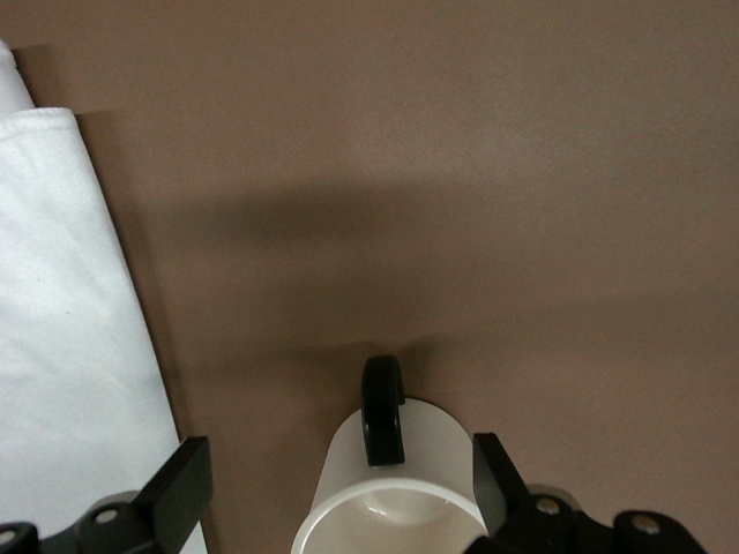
Lining my fingers up with the black handle takes a sideways move of 1.6 cm right.
The approach-axis offset between the TCP and the black handle is 2.9 cm.
